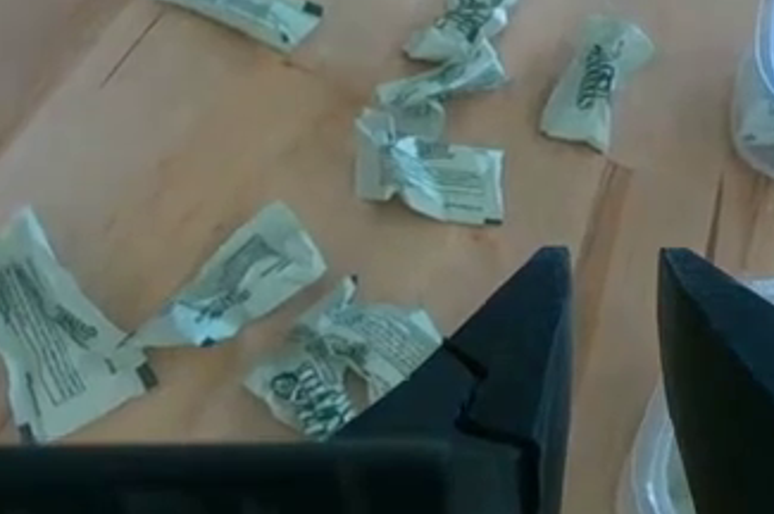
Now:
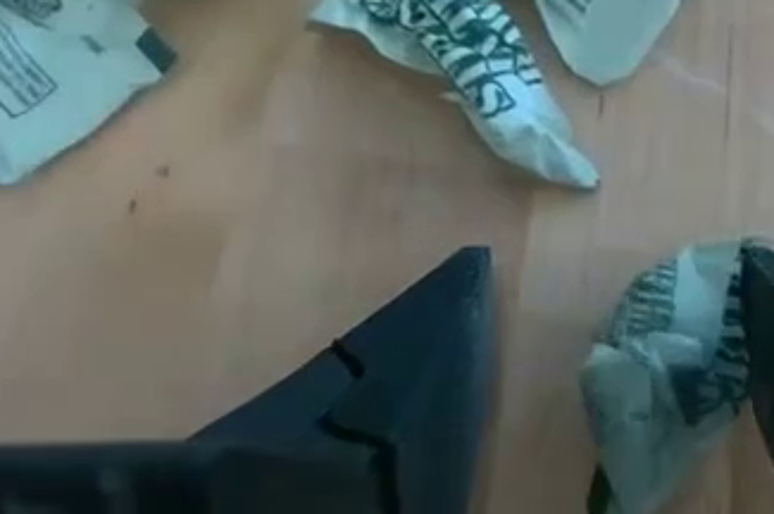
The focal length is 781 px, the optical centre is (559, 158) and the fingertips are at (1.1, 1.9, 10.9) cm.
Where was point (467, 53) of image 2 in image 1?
[320, 428]
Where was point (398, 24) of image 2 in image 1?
[288, 400]
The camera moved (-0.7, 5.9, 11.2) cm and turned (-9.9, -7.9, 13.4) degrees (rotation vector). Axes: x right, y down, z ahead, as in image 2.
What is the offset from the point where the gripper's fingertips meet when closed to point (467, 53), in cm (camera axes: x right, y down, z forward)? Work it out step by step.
In image 1: (320, 428)
Lens distortion: small
Without the rotation = (320, 428) rotated by (9.9, 7.9, -13.4) degrees = (489, 312)
Shift in y = 312 - 53 = 259 px
Pixels from centre = 312 - 158 = 154 px
Depth = (focal length * move down - pixels from centre * move ahead) / shift = (781 * 5.9 - 154 * 11.2) / 259 = (4607.9 - 1724.8) / 259 = 2883.1 / 259 = 11.1 cm
Right of the camera = (x - centre x) * depth / focal length = (467 - 559) * 11.1 / 781 = -1.3 cm
Down from the camera = (y - centre y) * depth / focal length = (53 - 158) * 11.1 / 781 = -1.5 cm
From the fingertips = (right, down, depth) - fingertips = (-1.3, -1.5, 11.1) - (1.1, 1.9, 10.9) = (-2.4, -3.4, 0.2) cm
Is that point where the fingertips would close? no
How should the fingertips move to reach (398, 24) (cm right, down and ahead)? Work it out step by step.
In image 1: (288, 400)
Lens distortion: small
Without the rotation = (288, 400) rotated by (9.9, 7.9, -13.4) degrees = (455, 293)
Shift in y = 293 - 24 = 269 px
Pixels from centre = 293 - 158 = 135 px
Depth = (focal length * move down - pixels from centre * move ahead) / shift = (781 * 5.9 - 135 * 11.2) / 269 = (4607.9 - 1512) / 269 = 3095.9 / 269 = 11.5 cm
Right of the camera = (x - centre x) * depth / focal length = (398 - 559) * 11.5 / 781 = -2.4 cm
Down from the camera = (y - centre y) * depth / focal length = (24 - 158) * 11.5 / 781 = -2.0 cm
From the fingertips = (right, down, depth) - fingertips = (-2.4, -2.0, 11.5) - (1.1, 1.9, 10.9) = (-3.5, -3.9, 0.6) cm
Is that point where the fingertips would close? no
